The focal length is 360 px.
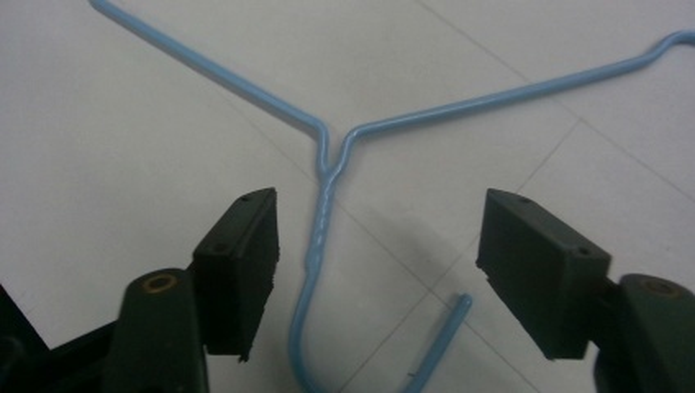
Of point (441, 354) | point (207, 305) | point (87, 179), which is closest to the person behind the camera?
point (207, 305)

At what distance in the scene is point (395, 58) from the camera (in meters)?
0.15

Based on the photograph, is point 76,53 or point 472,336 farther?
point 76,53

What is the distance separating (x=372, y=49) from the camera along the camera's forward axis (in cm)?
15.4

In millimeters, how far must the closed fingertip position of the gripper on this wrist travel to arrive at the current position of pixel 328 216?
28

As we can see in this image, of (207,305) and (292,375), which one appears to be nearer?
(207,305)

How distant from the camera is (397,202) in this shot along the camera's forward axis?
0.14 m

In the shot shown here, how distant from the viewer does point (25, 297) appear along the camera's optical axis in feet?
0.43

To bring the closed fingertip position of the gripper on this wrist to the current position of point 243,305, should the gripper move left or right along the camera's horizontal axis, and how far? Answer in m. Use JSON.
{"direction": "left", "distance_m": 0.029}

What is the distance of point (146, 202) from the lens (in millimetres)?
139

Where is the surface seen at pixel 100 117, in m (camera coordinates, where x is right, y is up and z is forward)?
(-0.104, 0.033, 0.150)

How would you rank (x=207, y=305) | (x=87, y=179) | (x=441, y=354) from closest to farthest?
(x=207, y=305) → (x=441, y=354) → (x=87, y=179)

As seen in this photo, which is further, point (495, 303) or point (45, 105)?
point (45, 105)

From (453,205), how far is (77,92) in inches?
6.52

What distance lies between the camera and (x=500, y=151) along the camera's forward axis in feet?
0.46

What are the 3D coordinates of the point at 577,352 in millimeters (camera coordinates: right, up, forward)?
(45, -31, 69)

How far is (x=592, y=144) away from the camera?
0.14 metres

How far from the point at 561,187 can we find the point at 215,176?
13.4 centimetres

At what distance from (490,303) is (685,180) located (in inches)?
3.53

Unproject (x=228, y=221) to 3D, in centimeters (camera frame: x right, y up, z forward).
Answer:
(-2.6, -0.6, 7.8)

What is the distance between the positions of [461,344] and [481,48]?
120 millimetres

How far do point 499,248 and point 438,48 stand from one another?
0.331 ft

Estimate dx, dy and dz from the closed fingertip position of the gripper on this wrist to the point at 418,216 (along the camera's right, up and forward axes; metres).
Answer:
(0.018, -0.001, 0.022)

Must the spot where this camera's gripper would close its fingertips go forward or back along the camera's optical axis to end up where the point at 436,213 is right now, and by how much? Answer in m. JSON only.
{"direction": "forward", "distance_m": 0.022}

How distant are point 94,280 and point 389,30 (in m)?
0.16

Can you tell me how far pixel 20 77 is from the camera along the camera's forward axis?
156 millimetres

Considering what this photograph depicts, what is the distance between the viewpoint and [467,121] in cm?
14.4
